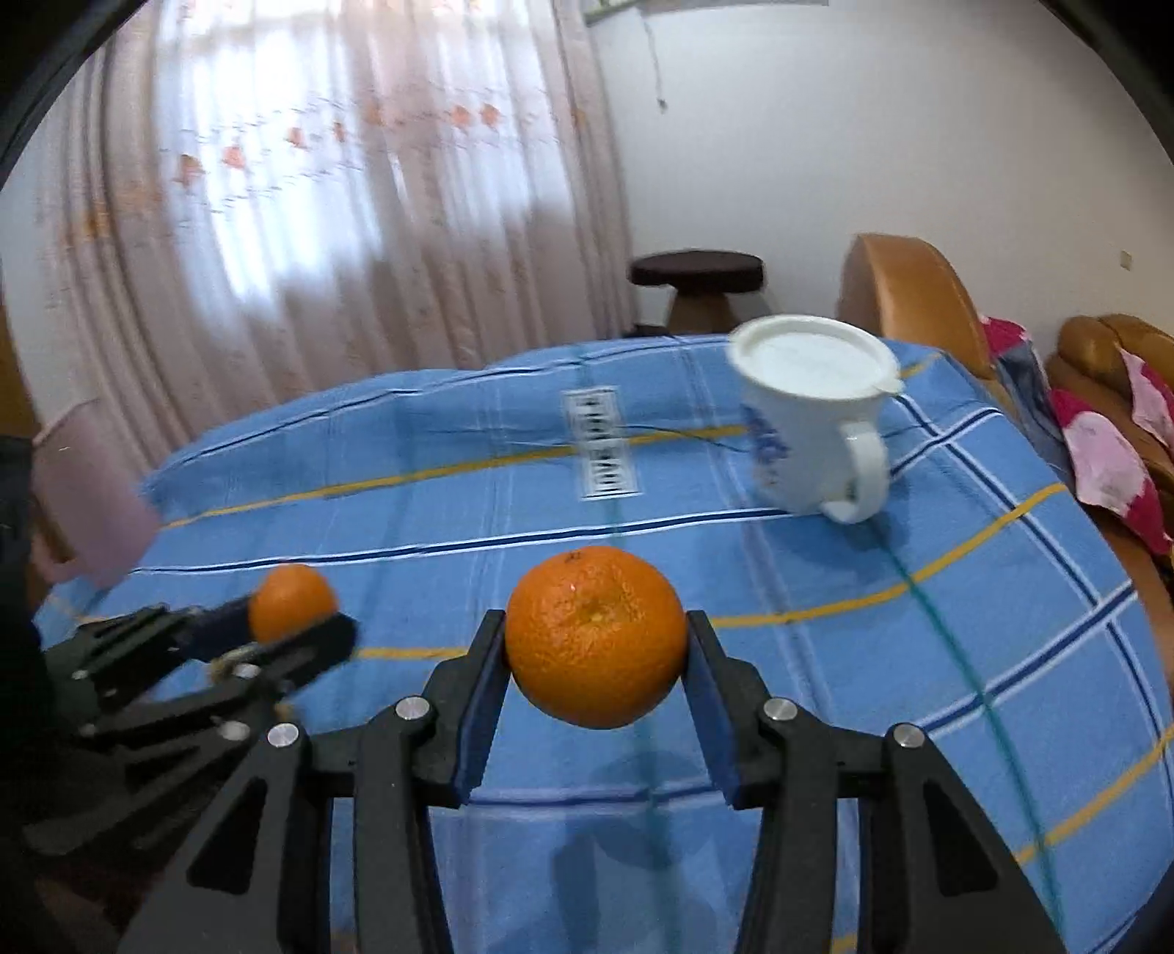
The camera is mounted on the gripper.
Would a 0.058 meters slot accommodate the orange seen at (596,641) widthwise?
yes
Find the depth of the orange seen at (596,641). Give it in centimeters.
~9.3 centimeters
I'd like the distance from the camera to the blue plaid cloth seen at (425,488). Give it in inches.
~13.2 inches
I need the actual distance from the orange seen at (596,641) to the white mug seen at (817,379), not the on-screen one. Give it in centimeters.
~19.1 centimeters
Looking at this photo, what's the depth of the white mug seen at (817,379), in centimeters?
~21.0 centimeters
